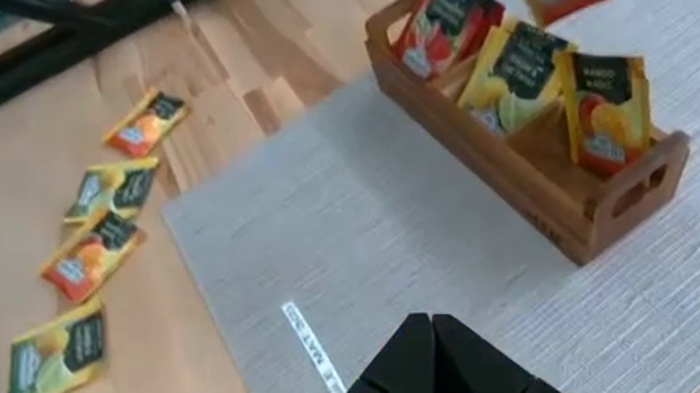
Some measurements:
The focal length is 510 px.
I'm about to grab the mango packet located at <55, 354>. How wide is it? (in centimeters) 8 cm.
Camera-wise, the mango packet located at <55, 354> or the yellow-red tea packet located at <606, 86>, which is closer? The yellow-red tea packet.
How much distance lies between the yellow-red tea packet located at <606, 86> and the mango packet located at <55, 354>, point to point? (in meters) 0.42 m.
